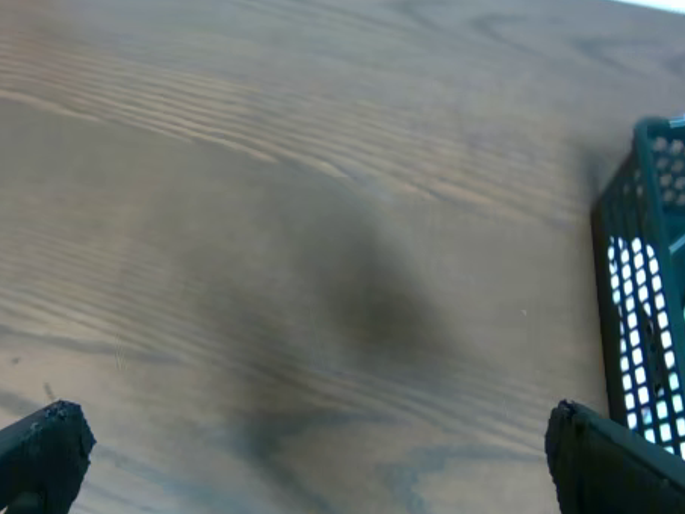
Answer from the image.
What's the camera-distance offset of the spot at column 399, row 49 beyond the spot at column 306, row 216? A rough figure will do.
About 4 in
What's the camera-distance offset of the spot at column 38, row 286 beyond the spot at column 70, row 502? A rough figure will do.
About 10 in
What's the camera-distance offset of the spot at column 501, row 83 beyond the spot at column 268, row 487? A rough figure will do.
About 8 in
